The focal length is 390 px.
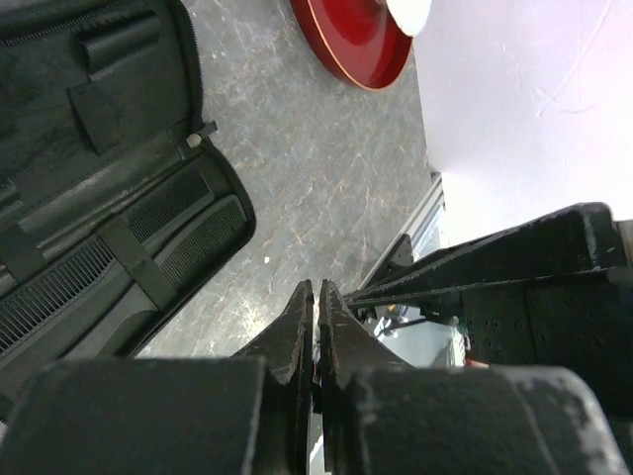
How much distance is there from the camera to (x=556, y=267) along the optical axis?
5.11 inches

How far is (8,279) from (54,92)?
0.106 meters

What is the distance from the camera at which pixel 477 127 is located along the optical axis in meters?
0.720

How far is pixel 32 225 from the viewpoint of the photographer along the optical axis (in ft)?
0.714

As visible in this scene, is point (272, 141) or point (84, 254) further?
point (272, 141)

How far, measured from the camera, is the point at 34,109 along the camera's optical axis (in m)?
0.198

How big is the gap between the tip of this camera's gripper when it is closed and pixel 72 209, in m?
0.178

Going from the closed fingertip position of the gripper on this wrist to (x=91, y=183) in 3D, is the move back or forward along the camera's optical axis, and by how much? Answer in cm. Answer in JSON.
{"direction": "forward", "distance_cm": 9.1}

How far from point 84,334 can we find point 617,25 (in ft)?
2.427

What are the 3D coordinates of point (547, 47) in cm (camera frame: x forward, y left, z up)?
(59.6, -35.0, 29.9)

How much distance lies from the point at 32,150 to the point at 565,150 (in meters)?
0.754

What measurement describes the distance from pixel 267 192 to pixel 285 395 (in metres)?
0.357

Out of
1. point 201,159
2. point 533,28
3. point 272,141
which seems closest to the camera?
point 201,159

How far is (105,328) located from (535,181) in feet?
2.451

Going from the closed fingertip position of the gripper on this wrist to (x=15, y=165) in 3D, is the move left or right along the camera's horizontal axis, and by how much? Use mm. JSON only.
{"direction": "left", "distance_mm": 158}

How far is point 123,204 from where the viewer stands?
0.262 m

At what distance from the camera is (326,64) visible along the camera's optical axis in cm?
44.2

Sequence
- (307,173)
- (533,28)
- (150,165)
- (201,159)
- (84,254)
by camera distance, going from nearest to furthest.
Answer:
(84,254) → (150,165) → (201,159) → (307,173) → (533,28)

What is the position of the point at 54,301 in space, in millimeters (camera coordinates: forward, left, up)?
(233, 162, -38)

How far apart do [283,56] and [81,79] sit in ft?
0.735

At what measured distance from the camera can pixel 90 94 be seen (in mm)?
220

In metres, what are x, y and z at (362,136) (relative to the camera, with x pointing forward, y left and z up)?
(0.537, -0.056, 0.143)

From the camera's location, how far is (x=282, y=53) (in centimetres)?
39.0

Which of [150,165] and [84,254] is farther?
[150,165]

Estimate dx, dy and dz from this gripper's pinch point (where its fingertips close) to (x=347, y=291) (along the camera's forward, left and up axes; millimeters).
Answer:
(394, -37, -54)

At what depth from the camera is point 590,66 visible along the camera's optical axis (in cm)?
58.4

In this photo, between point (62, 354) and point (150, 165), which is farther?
point (150, 165)
